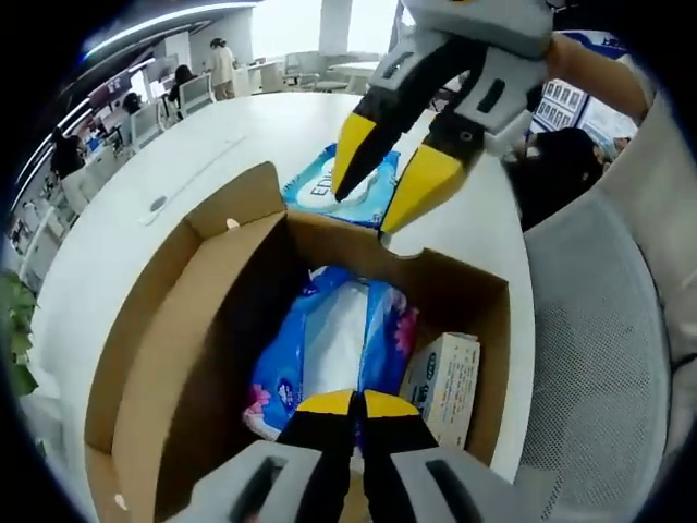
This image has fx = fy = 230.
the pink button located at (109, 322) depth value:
No pink button visible.
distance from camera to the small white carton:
118mm.
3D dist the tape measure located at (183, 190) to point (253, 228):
Not found.
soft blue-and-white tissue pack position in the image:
(327, 338)
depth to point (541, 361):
194mm.
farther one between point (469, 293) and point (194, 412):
Point (469, 293).
